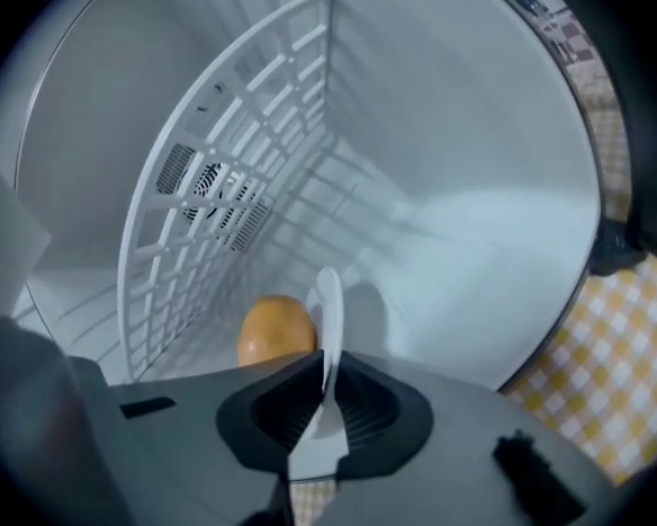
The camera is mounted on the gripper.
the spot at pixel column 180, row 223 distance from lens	21 centimetres.
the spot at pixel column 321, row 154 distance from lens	20 centimetres.
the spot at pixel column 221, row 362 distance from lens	21 centimetres.
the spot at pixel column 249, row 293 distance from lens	25 centimetres.
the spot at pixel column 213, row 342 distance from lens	22 centimetres.
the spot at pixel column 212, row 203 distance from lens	11 centimetres.
